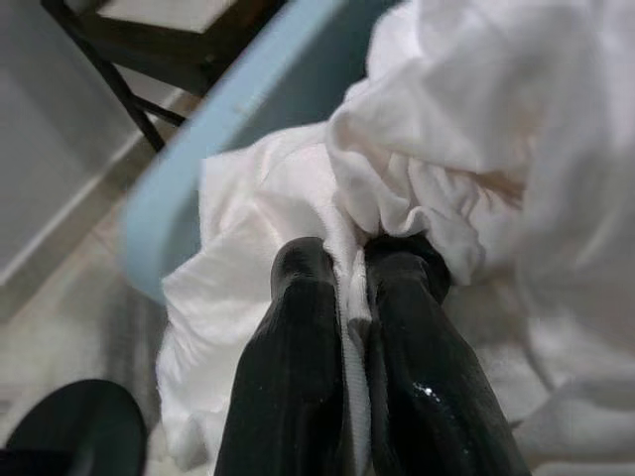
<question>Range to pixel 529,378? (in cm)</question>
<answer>9.1 cm</answer>
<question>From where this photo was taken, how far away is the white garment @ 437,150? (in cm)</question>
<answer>8.3 cm</answer>
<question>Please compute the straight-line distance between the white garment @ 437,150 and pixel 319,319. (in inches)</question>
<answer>1.7 in</answer>
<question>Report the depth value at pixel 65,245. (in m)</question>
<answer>1.009 m</answer>
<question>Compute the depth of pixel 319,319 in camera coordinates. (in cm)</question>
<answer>6.5 cm</answer>
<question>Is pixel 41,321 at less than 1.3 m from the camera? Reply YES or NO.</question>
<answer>YES</answer>
